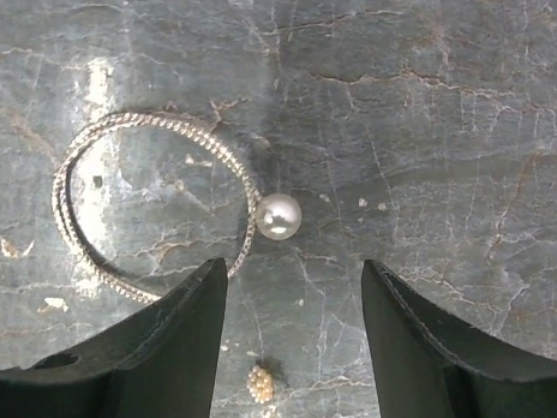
Q1. Work out how far the spot at 394,303 is from the camera's viewpoint. Use centimetres. Number only.
A1. 10.2

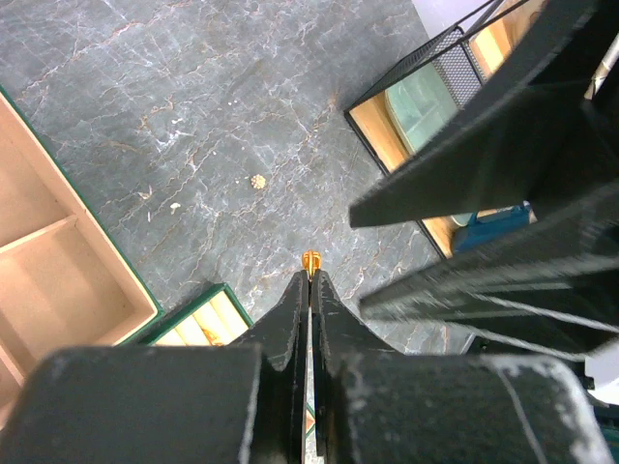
Q2. Work out how far the spot at 342,128 is from the camera's viewpoint. Use centimetres. Number only.
A2. 45.0

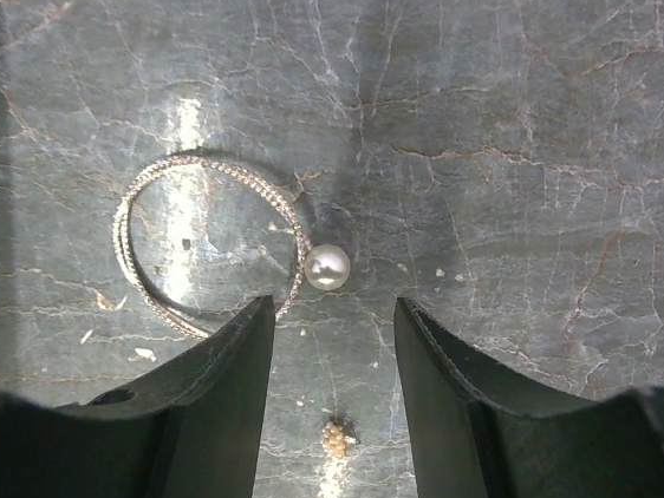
Q3. Work out how far the spot at 390,97 is from the camera's viewpoint. Use centimetres. Number only.
A3. 14.3

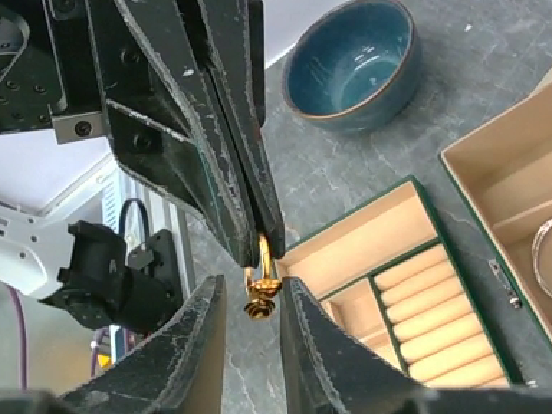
Q4. Work out how far the spot at 519,97 is from the camera's viewpoint. Use centimetres. Number only.
A4. 48.2

